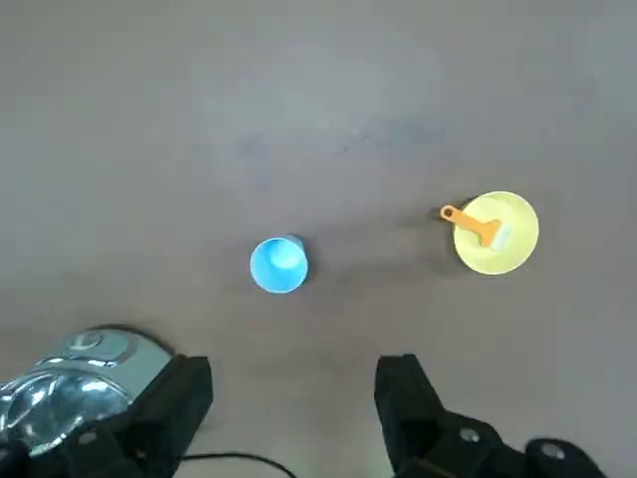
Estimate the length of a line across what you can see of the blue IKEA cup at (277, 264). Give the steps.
Real size: about 8.6 cm
Edges: (251, 272), (306, 257)
Size in the image = sqrt((306 - 251)^2 + (272 - 257)^2) = 57 px
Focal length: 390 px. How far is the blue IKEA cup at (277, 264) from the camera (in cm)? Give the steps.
Distance = focal length * real size / size in the image = 390 * 8.6 / 57 = 58.8 cm
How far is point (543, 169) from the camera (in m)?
0.563
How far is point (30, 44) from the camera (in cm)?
53.8
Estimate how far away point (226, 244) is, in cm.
59.3
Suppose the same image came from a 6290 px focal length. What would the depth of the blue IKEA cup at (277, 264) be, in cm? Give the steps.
Distance = focal length * real size / size in the image = 6290 * 8.6 / 57 = 949.0 cm
